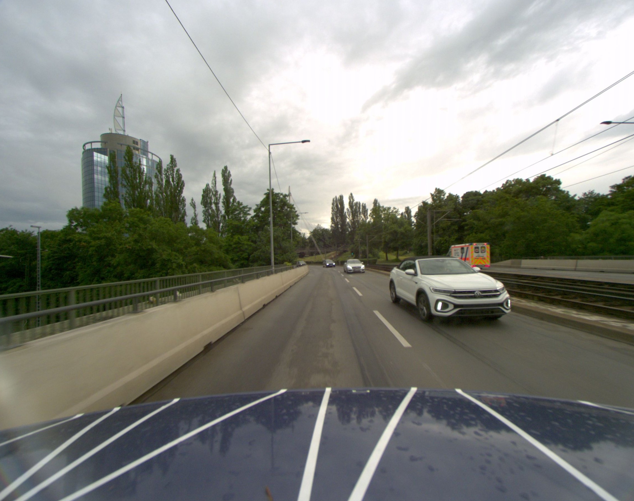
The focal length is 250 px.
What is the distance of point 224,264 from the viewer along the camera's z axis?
38.8 meters

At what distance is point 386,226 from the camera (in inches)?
2676

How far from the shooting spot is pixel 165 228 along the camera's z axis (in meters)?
29.2

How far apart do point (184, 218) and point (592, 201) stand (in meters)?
86.1

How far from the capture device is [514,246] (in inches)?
1214

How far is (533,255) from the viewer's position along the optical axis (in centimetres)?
2863

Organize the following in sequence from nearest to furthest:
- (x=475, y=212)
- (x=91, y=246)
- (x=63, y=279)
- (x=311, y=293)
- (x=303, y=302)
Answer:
1. (x=303, y=302)
2. (x=311, y=293)
3. (x=91, y=246)
4. (x=63, y=279)
5. (x=475, y=212)

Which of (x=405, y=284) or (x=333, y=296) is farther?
(x=333, y=296)

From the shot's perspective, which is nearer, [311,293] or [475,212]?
[311,293]

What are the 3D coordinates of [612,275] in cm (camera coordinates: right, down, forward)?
(1948, 163, 1562)

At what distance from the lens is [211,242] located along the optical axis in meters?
34.9

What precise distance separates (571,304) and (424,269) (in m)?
4.80

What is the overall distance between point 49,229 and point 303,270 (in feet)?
120

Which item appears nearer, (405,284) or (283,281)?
(405,284)

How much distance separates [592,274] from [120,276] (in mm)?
43101

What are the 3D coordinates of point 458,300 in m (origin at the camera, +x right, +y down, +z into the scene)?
(3.58, 1.26, 6.13)

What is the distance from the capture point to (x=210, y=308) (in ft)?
16.6

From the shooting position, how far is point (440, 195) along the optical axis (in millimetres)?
50030

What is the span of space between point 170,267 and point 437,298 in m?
27.1

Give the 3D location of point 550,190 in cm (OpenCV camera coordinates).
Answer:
(4525, -1147, 4709)

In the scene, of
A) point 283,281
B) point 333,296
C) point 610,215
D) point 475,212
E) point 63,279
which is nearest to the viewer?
point 333,296

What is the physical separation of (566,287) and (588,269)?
12.8 m

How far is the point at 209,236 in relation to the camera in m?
31.4
